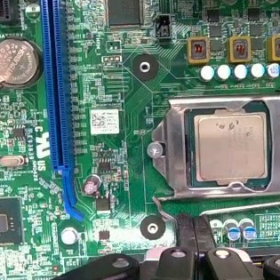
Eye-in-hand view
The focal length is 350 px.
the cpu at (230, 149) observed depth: 16 cm.
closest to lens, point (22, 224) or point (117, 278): Point (117, 278).
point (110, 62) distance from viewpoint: 16 cm.
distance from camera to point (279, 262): 10 cm.
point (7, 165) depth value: 17 cm.
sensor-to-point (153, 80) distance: 16 cm.
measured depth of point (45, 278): 18 cm.
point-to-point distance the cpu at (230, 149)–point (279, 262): 6 cm.
